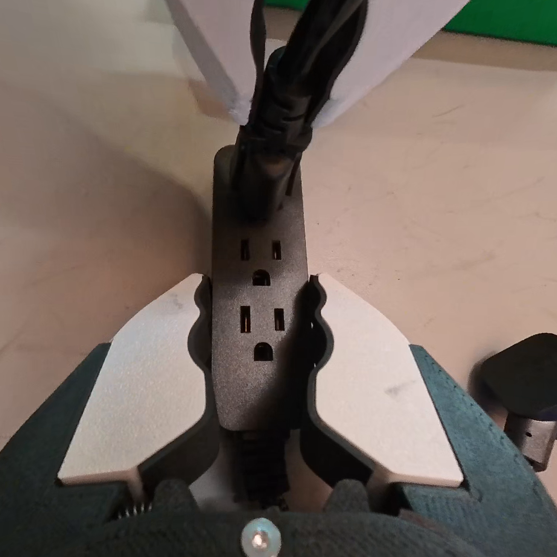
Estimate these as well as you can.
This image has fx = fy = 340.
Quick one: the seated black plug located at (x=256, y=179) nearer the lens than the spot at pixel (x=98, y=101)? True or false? True
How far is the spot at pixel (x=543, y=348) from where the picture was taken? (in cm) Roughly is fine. Approximately 15 cm
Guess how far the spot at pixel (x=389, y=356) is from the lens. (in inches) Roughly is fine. Approximately 3 in
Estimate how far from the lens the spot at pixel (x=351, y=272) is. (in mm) Approximately 170 mm
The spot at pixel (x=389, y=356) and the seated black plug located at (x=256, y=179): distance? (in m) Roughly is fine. Approximately 0.07 m
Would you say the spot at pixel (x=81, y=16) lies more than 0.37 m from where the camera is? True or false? False
